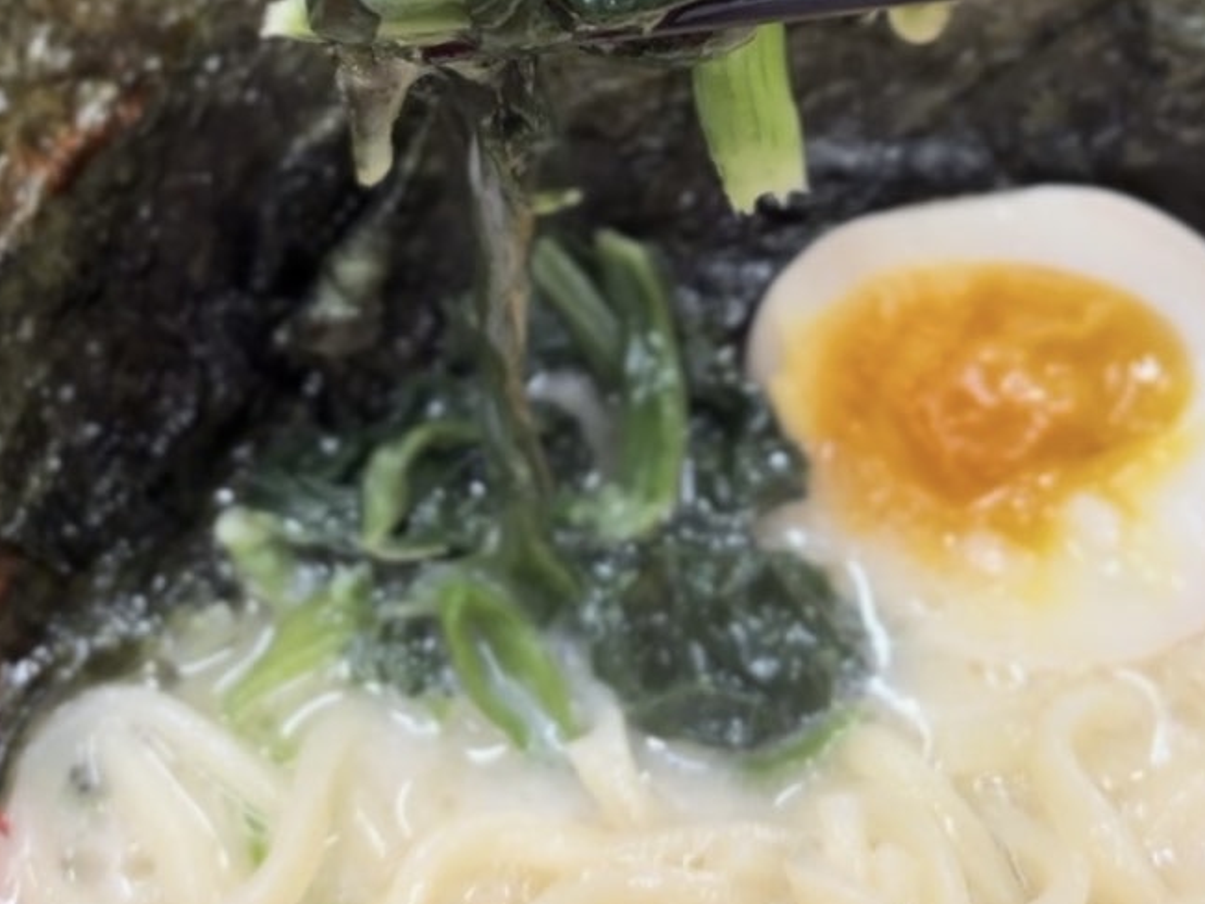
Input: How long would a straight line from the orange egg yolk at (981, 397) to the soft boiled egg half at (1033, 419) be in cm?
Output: It's about 0.5cm.
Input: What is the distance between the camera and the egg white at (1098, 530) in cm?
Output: I'd estimate 23.9cm.
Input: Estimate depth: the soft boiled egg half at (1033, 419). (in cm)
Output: 24.3cm from the camera.
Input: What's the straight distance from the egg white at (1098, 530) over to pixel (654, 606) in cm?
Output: Looks like 3.9cm.
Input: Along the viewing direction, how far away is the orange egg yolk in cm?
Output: Roughly 24.4cm.
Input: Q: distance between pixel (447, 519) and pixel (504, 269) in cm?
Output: That's roughly 3.0cm.
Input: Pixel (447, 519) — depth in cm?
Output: Its depth is about 24.4cm.
